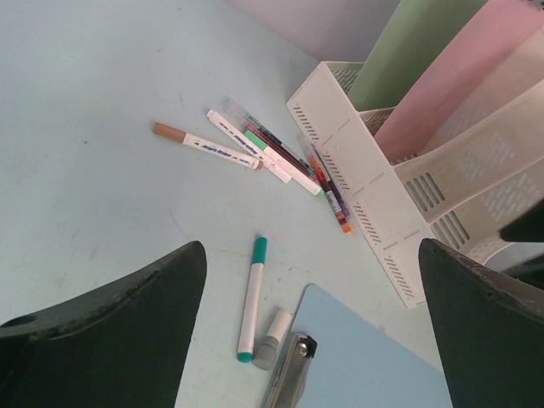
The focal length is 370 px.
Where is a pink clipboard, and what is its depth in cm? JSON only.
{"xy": [509, 17], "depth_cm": 42.5}
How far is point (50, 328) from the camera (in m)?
0.066
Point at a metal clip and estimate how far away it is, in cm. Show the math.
Position in the image: (286, 373)
Endpoints: (275, 368), (306, 379)
Apparent span = sqrt((306 - 275)^2 + (379 - 368)^2) = 33 px
Real span ≈ 3.1 cm
Distance from the camera = focal length * real span / apparent span = 370 * 3.1 / 33 = 34.8 cm
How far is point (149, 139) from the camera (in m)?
0.375
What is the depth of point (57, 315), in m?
0.077
